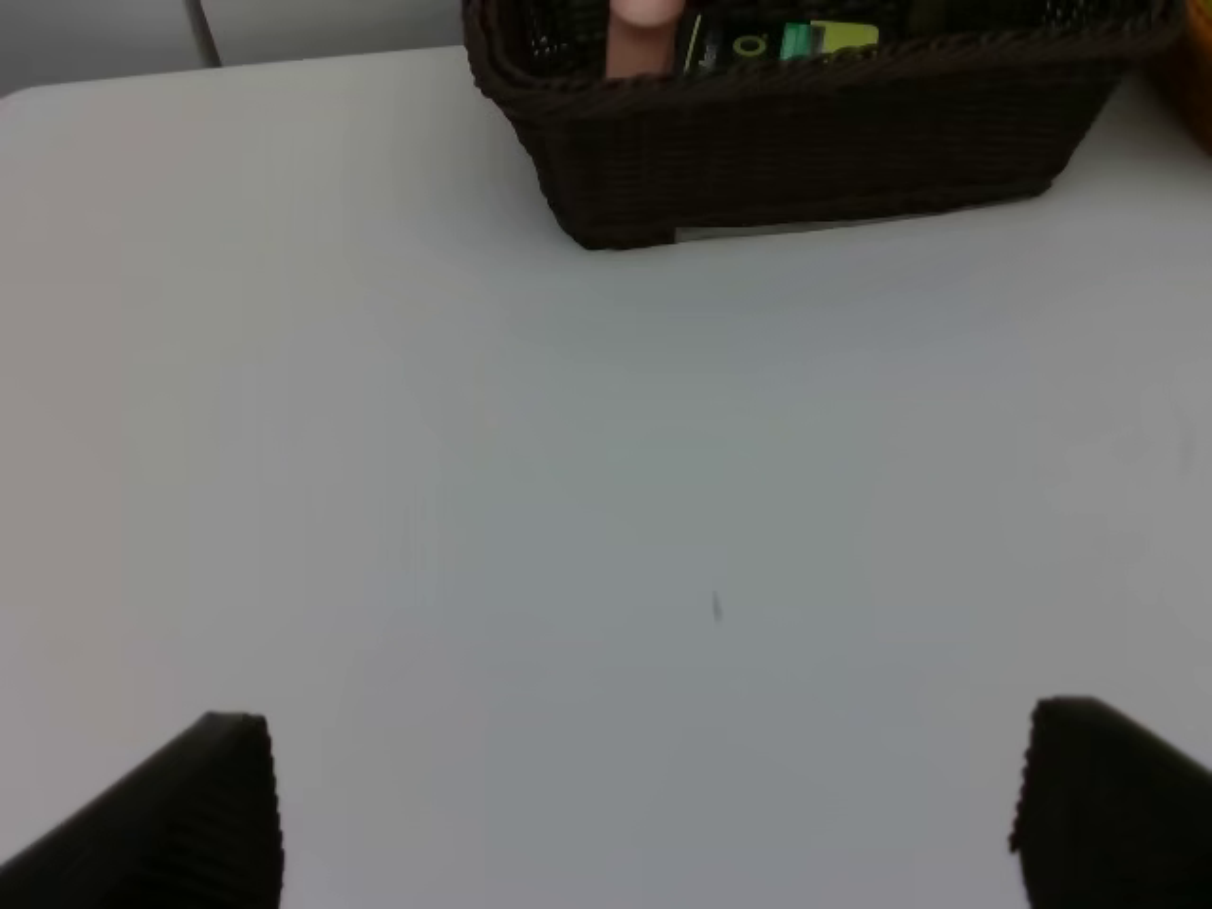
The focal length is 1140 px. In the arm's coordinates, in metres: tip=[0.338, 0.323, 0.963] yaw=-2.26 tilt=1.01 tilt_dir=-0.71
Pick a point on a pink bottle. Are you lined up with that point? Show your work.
Pink bottle: pixel (641, 33)
Spot straight below the gripper: below the image
Offset right in the image ≈ 0.017 m
Offset up in the image ≈ 0.387 m
Image right, in the arm's axes = (cos(yaw), sin(yaw)) = (cos(-2.26), sin(-2.26)) = (-0.636, -0.772)
Image up, in the arm's axes = (-sin(yaw), cos(yaw)) = (0.772, -0.636)
Move = offset right × image right + offset up × image up = 0.017 × (-0.636, -0.772) + 0.387 × (0.772, -0.636) = (0.288, -0.259) m
New position = tip + move = (0.338, 0.323) + (0.288, -0.259) = (0.626, 0.064) m
Distance to move = √(0.288² + (-0.259)²) = 0.387 m
Lined up (within 0.02 m)? 0.387 ≥ 0.02, so no
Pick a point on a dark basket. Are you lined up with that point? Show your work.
Dark basket: pixel (970, 114)
Spot straight below the gripper: below the image
Offset right in the image ≈ 0.155 m
Offset up in the image ≈ 0.352 m
Image right, in the arm's axes = (cos(yaw), sin(yaw)) = (cos(-2.26), sin(-2.26)) = (-0.636, -0.772)
Image up, in the arm's axes = (-sin(yaw), cos(yaw)) = (0.772, -0.636)
Move = offset right × image right + offset up × image up = 0.155 × (-0.636, -0.772) + 0.352 × (0.772, -0.636) = (0.173, -0.344) m
New position = tip + move = (0.338, 0.323) + (0.173, -0.344) = (0.511, -0.021) m
Distance to move = √(0.173² + (-0.344)²) = 0.385 m
Lined up (within 0.02 m)? 0.385 ≥ 0.02, so no
